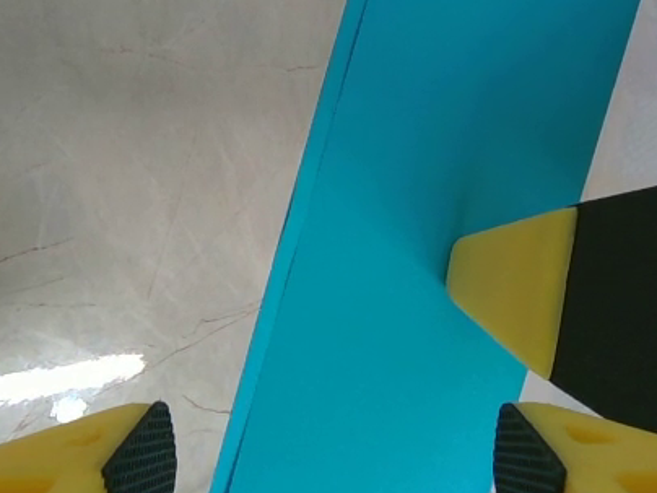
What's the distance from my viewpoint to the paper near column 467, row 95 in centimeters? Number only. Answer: 16.1
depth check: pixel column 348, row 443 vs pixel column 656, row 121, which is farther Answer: pixel column 656, row 121
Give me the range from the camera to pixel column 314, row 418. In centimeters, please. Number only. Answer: 16.4
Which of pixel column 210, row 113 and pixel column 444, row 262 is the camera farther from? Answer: pixel column 444, row 262
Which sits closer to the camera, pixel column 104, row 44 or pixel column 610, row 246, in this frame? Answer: pixel column 104, row 44
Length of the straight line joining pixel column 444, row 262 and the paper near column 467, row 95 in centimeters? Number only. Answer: 4.4
